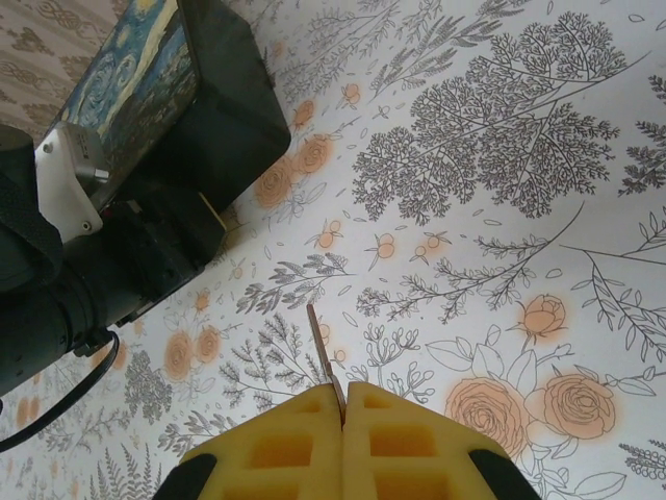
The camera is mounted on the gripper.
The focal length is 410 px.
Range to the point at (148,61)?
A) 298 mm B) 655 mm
A) 298 mm
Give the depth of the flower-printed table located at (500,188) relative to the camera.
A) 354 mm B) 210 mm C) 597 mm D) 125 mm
B) 210 mm
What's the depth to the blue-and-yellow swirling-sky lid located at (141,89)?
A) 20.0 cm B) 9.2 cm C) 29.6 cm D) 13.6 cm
C) 29.6 cm
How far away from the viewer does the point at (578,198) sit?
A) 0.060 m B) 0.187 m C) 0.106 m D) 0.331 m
B) 0.187 m
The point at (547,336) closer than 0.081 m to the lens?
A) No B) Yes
A) No
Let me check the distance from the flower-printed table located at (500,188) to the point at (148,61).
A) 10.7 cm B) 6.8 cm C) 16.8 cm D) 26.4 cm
D) 26.4 cm
